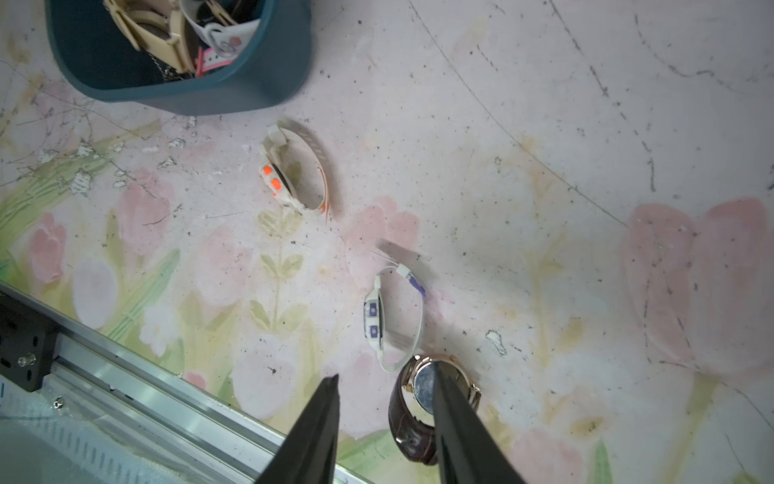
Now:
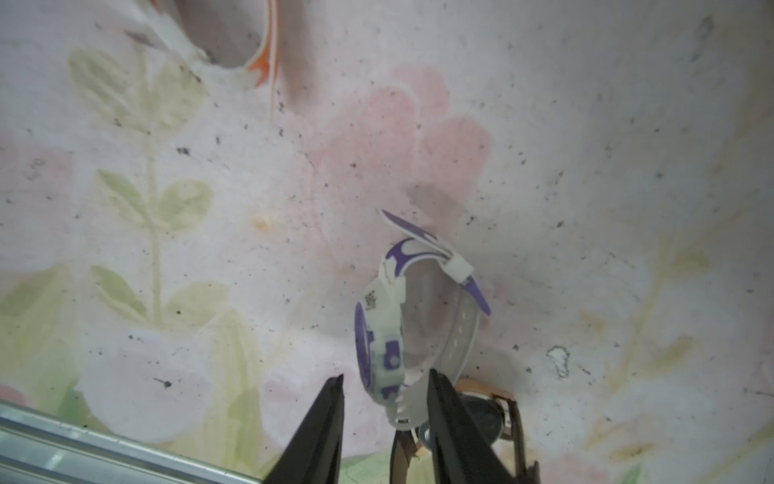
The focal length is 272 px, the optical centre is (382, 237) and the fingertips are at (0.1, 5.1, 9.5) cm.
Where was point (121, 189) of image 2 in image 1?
[267, 262]
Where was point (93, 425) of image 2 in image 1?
[233, 403]
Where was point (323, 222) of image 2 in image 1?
[349, 266]
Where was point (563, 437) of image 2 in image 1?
[524, 411]
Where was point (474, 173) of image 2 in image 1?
[414, 234]
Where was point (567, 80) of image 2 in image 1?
[445, 190]
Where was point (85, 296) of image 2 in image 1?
[245, 317]
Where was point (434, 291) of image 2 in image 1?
[408, 298]
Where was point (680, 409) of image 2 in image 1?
[605, 380]
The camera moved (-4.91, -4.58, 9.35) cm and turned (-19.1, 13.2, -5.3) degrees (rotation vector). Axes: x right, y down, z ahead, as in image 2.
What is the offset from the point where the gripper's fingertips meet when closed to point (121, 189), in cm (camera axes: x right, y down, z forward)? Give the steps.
Match in image 1: (267, 262)
Lens distortion: small
With the camera's turn undone = (267, 262) rotated by (19.1, -13.2, 5.3) degrees = (180, 150)
Disparity in x = 180 - 121 = 59 px
Pixels from centre = 180 - 382 = -202 px
Depth = (focal length × move right - pixels from centre × move ahead) / disparity = (272 × (-4.91) - (-202) × 9.35) / 59 = (-1335.52 - (-1888.7)) / 59 = 553.18 / 59 = 9.4 cm
Right of the camera ≈ -9.1 cm
Down from the camera ≈ -1.5 cm
Offset = (right, down, depth) - fingertips = (-9.1, -1.5, 9.4) - (0.1, 5.1, 9.5) = (-9.2, -6.6, -0.1) cm
Between the fingers? no
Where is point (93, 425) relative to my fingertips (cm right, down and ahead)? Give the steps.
Match in image 1: (233, 403)
Lens distortion: small
With the camera's turn undone = (233, 403) rotated by (19.1, -13.2, 5.3) degrees = (155, 296)
Disparity in y = 296 - 425 = -129 px
Pixels from centre = 296 - 237 = 59 px
Depth = (focal length × move down - pixels from centre × move ahead) / disparity = (272 × (-4.58) - 59 × 9.35) / (-129) = (-1245.76 - 551.65) / (-129) = -1797.41 / (-129) = 13.9 cm
Right of the camera ≈ -14.9 cm
Down from the camera ≈ 9.0 cm
Offset = (right, down, depth) - fingertips = (-14.9, 9.0, 13.9) - (0.1, 5.1, 9.5) = (-15.0, 3.9, 4.4) cm
Between the fingers? no
